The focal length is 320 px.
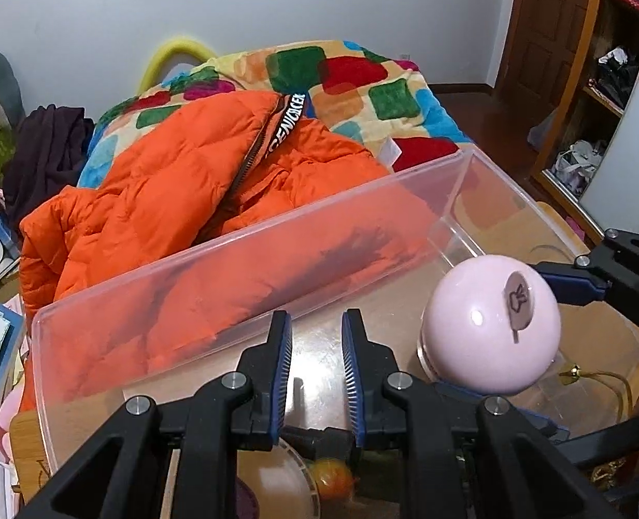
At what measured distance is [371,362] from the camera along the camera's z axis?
0.090m

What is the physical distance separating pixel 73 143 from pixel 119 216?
0.755 meters

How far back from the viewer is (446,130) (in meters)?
0.582

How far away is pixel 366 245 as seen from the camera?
184mm

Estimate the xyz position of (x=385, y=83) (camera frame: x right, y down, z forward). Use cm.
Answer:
(14.4, -38.2, 60.7)

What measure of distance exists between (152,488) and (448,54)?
238.3 centimetres

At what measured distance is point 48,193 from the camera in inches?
21.18

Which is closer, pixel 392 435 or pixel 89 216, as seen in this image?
pixel 392 435

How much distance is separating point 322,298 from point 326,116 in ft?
1.830

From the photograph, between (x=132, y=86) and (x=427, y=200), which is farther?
(x=132, y=86)

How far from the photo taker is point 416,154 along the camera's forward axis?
21.29 inches

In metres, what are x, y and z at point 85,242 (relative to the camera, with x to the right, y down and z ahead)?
(-0.214, -0.012, 0.234)

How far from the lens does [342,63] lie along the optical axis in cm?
67.3

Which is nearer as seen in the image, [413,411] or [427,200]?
[413,411]

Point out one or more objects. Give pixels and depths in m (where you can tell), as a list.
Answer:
- pink-lidded jar (492, 319): 0.100 m
- clear bin (241, 236)
- orange puffer jacket (174, 195): 0.215 m
- patchwork blanket (359, 81): 0.633 m
- beige round lid (272, 501): 0.081 m

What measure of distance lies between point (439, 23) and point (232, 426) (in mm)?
2219

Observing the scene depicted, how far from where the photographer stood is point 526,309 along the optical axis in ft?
0.295

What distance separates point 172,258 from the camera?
12.3 centimetres
